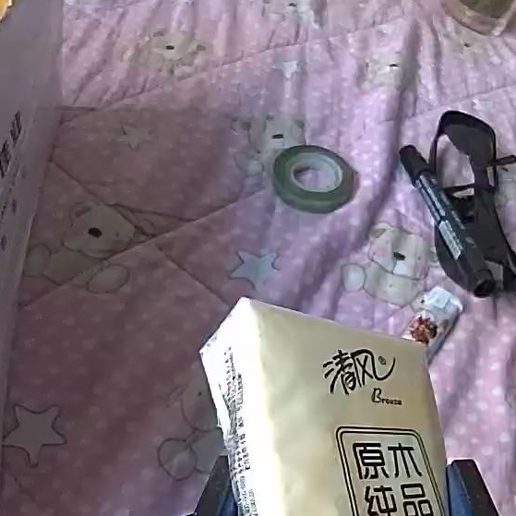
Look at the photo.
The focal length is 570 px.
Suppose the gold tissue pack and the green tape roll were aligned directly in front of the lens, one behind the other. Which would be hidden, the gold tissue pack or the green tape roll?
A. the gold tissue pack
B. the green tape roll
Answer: B. the green tape roll
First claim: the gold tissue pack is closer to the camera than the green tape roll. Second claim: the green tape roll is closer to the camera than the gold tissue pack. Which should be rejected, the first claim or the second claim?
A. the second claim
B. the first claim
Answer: A. the second claim
